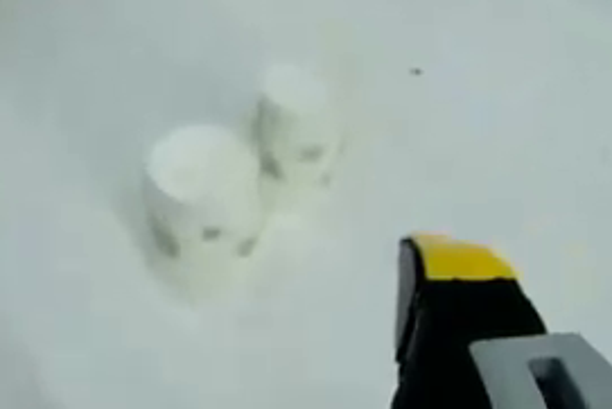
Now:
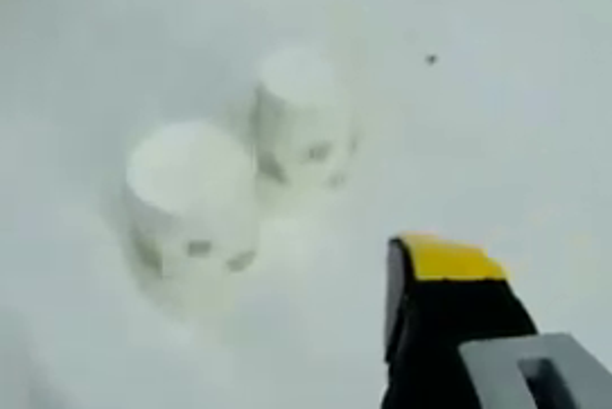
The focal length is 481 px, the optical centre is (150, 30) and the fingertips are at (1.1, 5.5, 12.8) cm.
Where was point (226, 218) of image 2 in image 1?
[235, 207]
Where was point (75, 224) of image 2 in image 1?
[84, 223]
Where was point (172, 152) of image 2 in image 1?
[193, 153]
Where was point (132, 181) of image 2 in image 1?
[153, 177]
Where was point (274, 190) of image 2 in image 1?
[272, 186]
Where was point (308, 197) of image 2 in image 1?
[302, 193]
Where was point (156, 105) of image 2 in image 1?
[160, 112]
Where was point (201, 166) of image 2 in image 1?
[216, 166]
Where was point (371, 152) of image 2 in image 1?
[360, 154]
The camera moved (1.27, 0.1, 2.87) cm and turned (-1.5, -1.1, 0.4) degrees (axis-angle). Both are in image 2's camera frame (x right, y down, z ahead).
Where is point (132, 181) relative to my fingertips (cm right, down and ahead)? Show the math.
Same point in image 1: (153, 177)
Lens distortion: small
Without the rotation = (153, 177) rotated by (1.5, 1.1, -0.4) degrees = (163, 163)
Parallax in x = 163 - 132 = 31 px
Pixels from centre = 163 - 150 = 13 px
Depth = (focal length · move right - pixels from centre · move ahead) / parallax = (481 · 1.27 - 13 · 2.87) / 31 = (610.87 - 37.31) / 31 = 573.56 / 31 = 18.5 cm
Right of the camera ≈ -0.7 cm
Down from the camera ≈ 6.0 cm
From the fingertips = (right, down, depth) - fingertips = (-0.7, 6.0, 18.5) - (1.1, 5.5, 12.8) = (-1.8, 0.5, 5.7) cm
Between the fingers? no
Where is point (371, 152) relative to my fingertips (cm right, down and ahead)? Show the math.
Same point in image 1: (360, 154)
Lens distortion: too large to triangulate
Depth ≈ 27.5 cm
Right of the camera ≈ 14.0 cm
Down from the camera ≈ 7.7 cm
From the fingertips = (right, down, depth) - fingertips = (14.0, 7.7, 27.5) - (1.1, 5.5, 12.8) = (12.9, 2.2, 14.7) cm
Between the fingers? no
